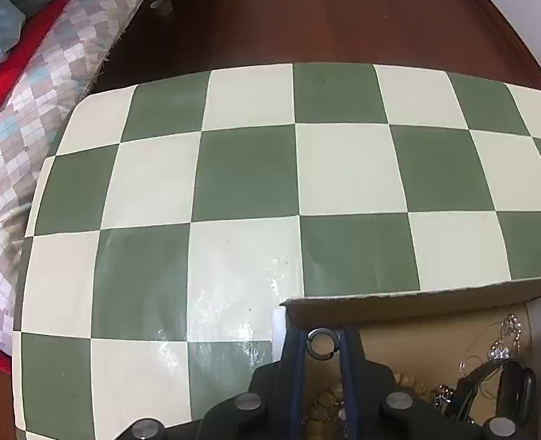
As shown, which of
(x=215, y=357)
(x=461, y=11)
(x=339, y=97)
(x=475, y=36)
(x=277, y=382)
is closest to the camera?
(x=277, y=382)

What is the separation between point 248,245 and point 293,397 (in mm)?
150

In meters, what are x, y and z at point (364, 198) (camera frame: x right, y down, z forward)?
(0.067, -0.016, 0.231)

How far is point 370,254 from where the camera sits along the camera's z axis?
8.43 inches

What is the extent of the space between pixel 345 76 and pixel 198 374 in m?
0.270

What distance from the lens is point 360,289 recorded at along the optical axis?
20.5cm

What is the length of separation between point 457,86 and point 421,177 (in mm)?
130

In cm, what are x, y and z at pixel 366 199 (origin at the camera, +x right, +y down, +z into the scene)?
(6.7, -1.5, 23.1)

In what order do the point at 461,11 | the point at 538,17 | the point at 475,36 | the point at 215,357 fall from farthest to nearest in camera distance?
1. the point at 461,11
2. the point at 475,36
3. the point at 538,17
4. the point at 215,357

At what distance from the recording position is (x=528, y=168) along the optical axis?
0.768 ft

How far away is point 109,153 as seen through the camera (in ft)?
0.882

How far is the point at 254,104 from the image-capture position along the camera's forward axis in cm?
27.5

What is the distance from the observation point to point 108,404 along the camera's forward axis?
7.29 inches

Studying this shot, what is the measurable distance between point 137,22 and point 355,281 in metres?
1.419

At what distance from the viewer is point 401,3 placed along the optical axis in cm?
110.3

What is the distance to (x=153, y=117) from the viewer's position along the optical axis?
280 mm

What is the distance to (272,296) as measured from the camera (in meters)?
0.209

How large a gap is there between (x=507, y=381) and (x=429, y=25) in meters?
1.314

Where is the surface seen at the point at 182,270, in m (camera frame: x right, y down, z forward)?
(-0.061, 0.033, 0.220)

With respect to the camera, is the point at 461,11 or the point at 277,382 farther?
the point at 461,11

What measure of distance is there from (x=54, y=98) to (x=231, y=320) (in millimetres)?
352

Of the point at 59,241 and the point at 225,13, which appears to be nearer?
the point at 59,241

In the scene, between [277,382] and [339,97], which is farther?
[339,97]
